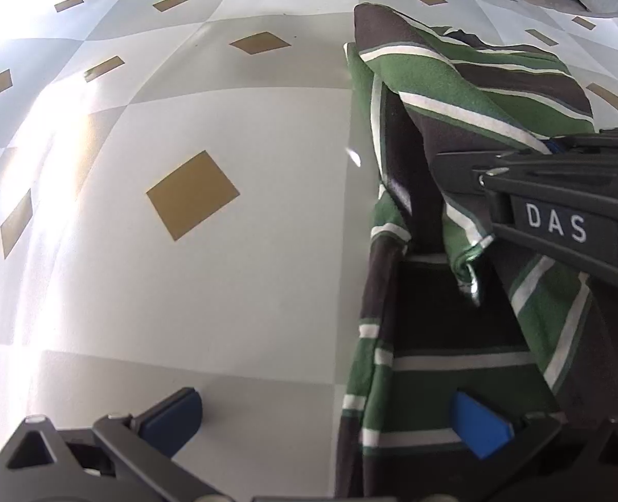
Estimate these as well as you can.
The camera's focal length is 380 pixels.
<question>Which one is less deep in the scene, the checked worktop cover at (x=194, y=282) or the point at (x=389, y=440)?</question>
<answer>point at (x=389, y=440)</answer>
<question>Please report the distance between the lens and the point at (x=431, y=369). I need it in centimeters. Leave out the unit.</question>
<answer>14.9</answer>
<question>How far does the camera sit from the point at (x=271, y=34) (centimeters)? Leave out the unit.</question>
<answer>32.4</answer>
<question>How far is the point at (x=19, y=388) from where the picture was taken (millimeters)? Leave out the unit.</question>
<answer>162</answer>
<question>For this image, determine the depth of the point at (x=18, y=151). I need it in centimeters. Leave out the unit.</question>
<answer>27.7</answer>
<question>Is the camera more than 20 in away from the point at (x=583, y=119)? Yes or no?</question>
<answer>No</answer>
